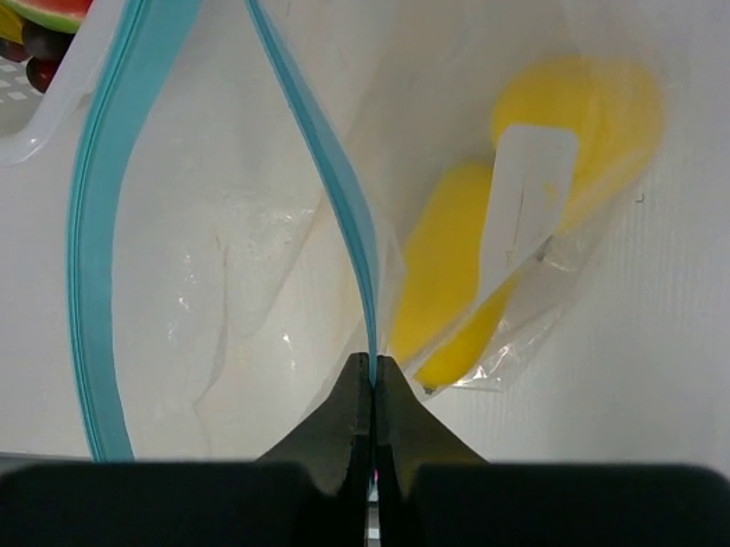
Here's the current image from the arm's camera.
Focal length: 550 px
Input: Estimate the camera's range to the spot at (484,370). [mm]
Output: 342 millimeters
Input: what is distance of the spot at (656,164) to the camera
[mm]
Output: 294 millimeters
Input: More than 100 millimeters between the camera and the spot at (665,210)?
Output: Yes
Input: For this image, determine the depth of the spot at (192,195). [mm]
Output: 350 millimeters
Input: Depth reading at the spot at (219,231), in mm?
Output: 352 millimeters
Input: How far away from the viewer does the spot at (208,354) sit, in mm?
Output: 377 millimeters
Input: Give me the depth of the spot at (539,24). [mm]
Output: 289 millimeters
